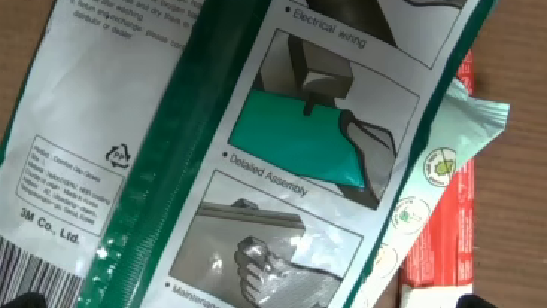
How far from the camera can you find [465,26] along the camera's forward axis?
154 millimetres

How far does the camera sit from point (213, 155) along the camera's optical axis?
0.15m

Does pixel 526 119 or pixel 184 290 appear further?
pixel 526 119

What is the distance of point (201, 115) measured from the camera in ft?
0.49

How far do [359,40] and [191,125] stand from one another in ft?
0.19

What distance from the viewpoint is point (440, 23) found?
5.92 inches

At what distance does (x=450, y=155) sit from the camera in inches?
6.29

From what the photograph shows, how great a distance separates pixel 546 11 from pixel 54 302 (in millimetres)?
209

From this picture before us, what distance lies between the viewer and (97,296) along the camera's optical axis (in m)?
0.16

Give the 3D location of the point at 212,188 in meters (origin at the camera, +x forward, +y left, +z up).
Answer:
(0.152, 0.019, -0.011)

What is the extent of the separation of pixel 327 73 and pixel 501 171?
0.310 feet

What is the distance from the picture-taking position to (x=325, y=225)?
151mm

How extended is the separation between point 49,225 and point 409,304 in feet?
0.44

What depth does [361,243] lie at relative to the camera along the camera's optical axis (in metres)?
0.15

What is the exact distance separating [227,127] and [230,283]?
0.163ft

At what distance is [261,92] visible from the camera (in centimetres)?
14.8

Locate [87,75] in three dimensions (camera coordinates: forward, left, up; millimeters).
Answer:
(154, 61, 26)

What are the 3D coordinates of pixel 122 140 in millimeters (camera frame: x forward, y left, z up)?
(153, 49, 4)

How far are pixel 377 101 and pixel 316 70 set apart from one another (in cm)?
2.1

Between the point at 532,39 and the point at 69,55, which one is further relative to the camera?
the point at 532,39

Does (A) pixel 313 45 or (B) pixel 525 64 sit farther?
(B) pixel 525 64
